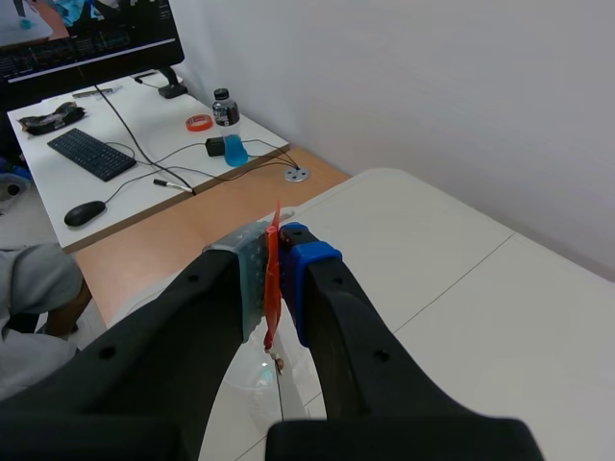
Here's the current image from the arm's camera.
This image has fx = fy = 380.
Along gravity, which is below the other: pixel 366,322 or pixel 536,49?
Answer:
It's pixel 536,49.
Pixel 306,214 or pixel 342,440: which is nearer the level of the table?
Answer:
It's pixel 306,214.
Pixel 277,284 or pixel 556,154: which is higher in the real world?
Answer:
Pixel 277,284 is higher.
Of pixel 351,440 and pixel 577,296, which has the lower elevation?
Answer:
It's pixel 577,296.
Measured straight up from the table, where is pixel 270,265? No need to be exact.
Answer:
Its height is 0.32 metres.
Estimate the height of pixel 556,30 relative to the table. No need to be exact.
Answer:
It's 0.24 metres up.
